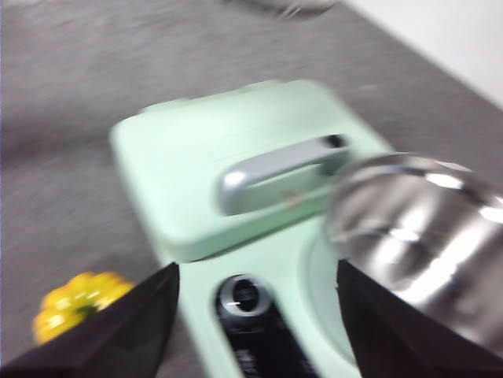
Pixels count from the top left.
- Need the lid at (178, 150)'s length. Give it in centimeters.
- ~25.8 centimeters.
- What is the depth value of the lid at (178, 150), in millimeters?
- ~339 millimeters.
